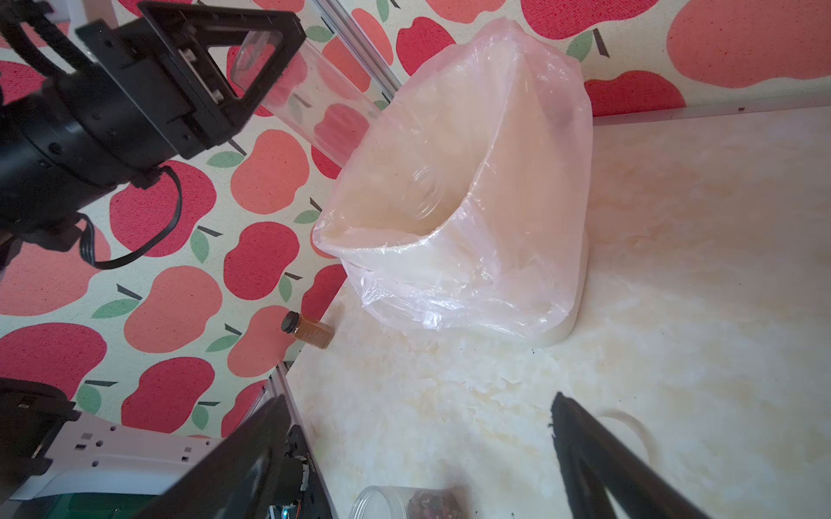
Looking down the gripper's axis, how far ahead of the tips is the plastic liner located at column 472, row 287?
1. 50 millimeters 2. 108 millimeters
2
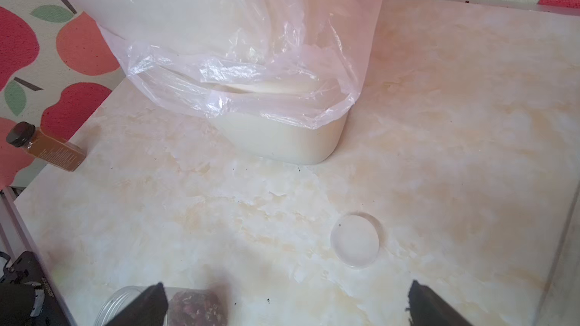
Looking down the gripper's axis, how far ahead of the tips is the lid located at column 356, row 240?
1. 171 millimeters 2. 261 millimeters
1
